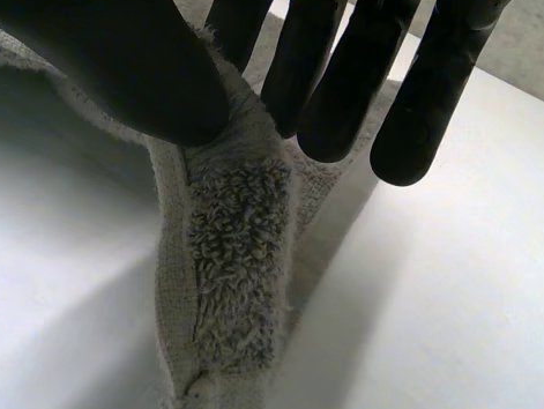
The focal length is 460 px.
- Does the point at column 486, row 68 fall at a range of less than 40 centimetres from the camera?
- no
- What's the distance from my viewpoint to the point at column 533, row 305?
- 28.4 centimetres
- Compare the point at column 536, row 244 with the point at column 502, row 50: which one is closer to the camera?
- the point at column 536, row 244
